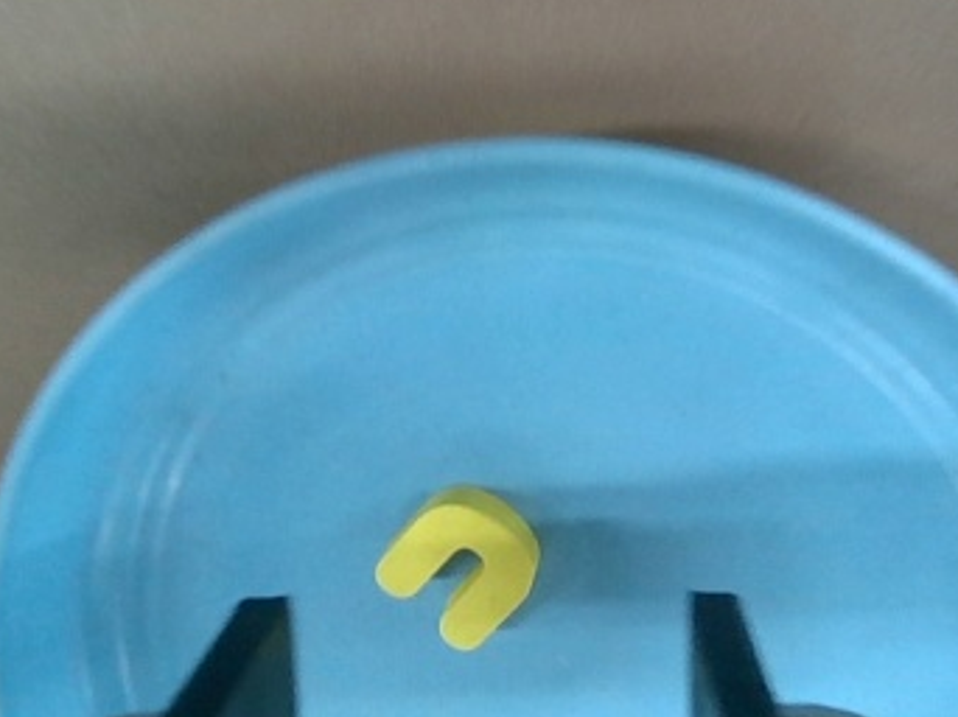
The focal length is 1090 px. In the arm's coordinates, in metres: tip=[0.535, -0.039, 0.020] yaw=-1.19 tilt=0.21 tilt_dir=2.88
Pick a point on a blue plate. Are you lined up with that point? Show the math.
Blue plate: pixel (724, 387)
Where the gripper would land: (516, 569)
Error right in the picture: about 0.035 m
Error up in the picture: about 0.032 m
Picture right, in the arm's axes = (cos(yaw), sin(yaw)) = (cos(-1.19), sin(-1.19)) = (0.372, -0.928)
Picture up, in the arm's axes = (-sin(yaw), cos(yaw)) = (0.928, 0.372)
Move = error right * picture right + error up * picture up = 0.035 * (0.372, -0.928) + 0.032 * (0.928, 0.372) = (0.043, -0.021) m
Target = tip + move = (0.535, -0.039) + (0.043, -0.021) = (0.578, -0.060) m
Length of the move = sqrt(0.043^2 + (-0.021)^2) = 0.048 m
Lined up (within 0.02 m)? 0.048 >= 0.02, so no
